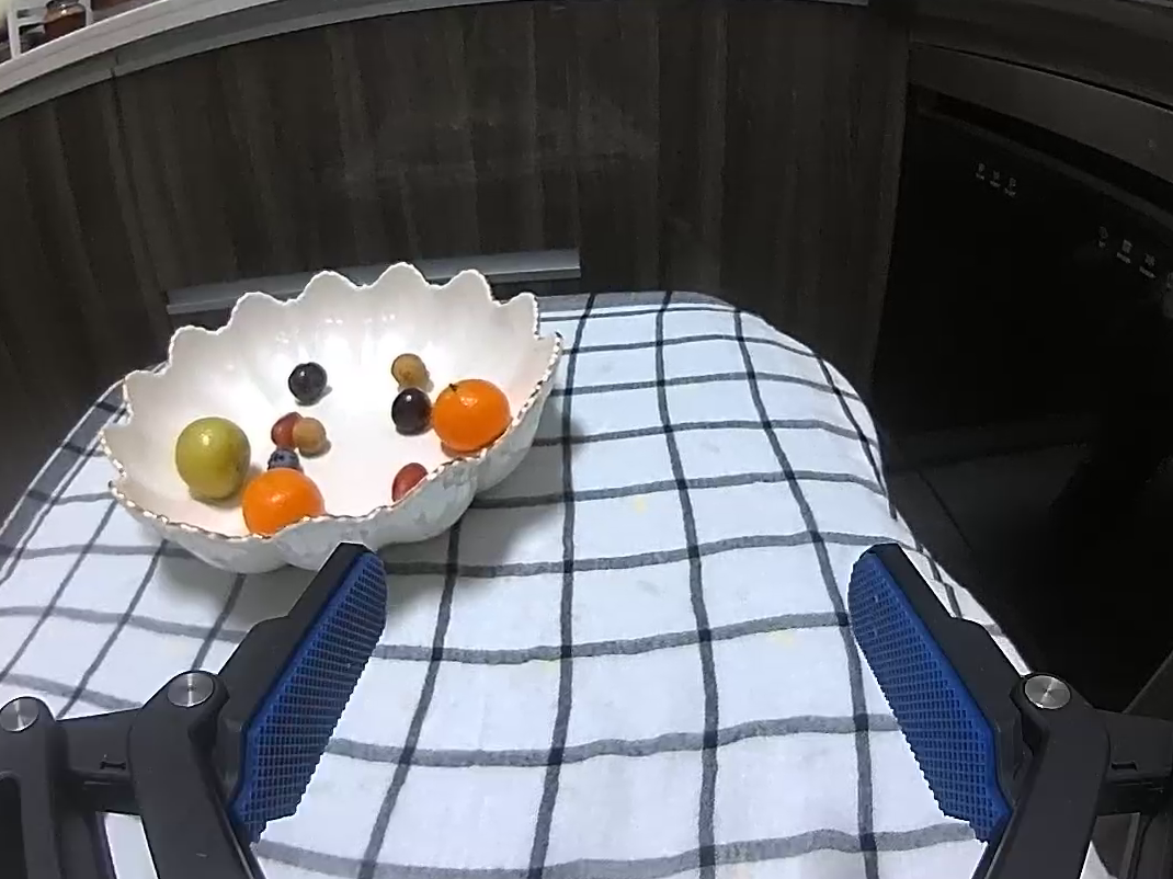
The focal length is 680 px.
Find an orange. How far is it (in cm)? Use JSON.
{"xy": [471, 414], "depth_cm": 37.9}
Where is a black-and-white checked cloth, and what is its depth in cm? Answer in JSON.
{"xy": [617, 780], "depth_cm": 21.9}
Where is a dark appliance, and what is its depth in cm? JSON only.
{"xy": [1116, 310], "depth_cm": 42.3}
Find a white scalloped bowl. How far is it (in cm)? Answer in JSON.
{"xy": [337, 324], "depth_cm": 47.7}
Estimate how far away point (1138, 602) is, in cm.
40.7
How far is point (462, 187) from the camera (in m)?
0.766
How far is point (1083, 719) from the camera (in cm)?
6.0
